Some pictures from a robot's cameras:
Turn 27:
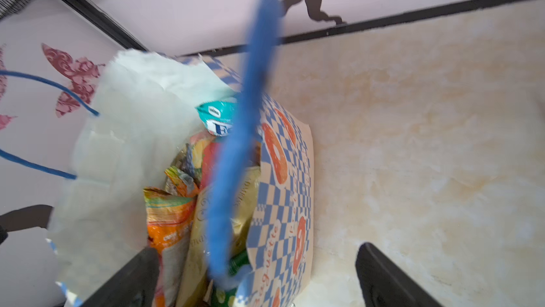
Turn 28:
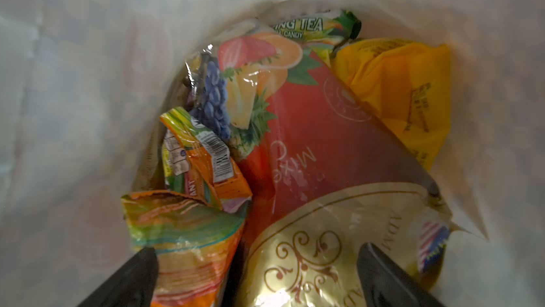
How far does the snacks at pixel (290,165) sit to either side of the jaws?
0.017 metres right

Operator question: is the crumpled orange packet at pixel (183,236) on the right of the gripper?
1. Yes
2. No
2

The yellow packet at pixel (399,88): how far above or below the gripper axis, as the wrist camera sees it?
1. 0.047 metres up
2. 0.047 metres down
1

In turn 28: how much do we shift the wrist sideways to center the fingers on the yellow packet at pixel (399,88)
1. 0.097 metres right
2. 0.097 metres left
1

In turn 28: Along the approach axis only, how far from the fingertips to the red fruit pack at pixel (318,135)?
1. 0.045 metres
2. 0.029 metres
1

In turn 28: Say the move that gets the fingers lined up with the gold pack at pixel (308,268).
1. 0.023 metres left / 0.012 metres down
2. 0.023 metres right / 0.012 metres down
2

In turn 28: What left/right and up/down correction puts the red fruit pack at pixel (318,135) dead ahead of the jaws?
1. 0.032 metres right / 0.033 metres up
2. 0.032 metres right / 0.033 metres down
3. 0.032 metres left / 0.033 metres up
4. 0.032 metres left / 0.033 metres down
1

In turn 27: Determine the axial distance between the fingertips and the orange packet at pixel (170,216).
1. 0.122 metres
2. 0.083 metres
1

